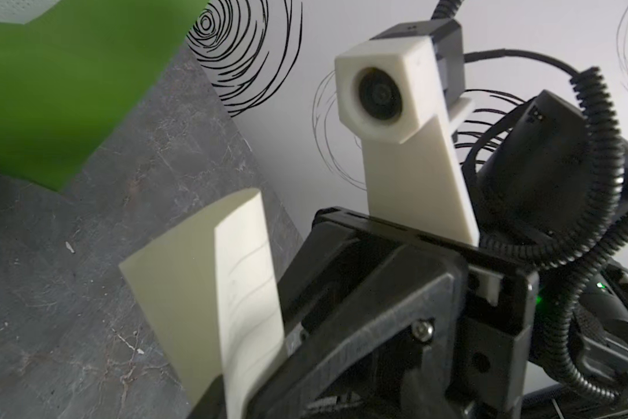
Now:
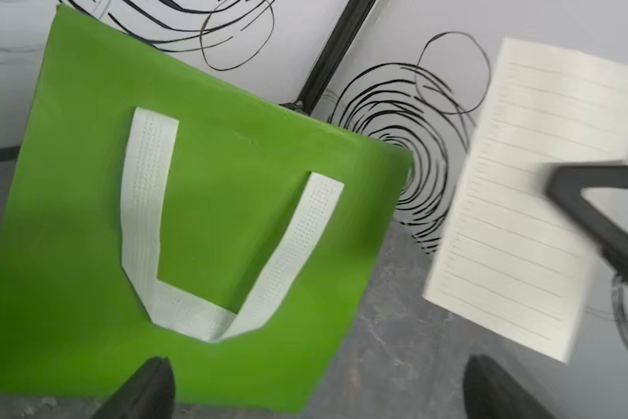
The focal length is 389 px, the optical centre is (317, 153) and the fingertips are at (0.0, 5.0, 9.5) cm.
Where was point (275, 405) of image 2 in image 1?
[21, 172]
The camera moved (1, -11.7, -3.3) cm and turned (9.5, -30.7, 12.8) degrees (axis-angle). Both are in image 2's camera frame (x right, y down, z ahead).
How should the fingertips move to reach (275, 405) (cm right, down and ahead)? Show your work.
In image 1: (21, 172)
Lens distortion: small, but non-square pixels can throw off triangulation
Estimated depth ~ 31.2 cm
Right of the camera ~ -3.3 cm
Down from the camera ~ 18.9 cm
Offset = (right, down, depth) - fingertips = (-3.3, 18.9, 31.2) - (0.0, 5.0, 9.5) = (-3.3, 13.9, 21.7) cm
If I closed now, would that point be between the fingertips? no
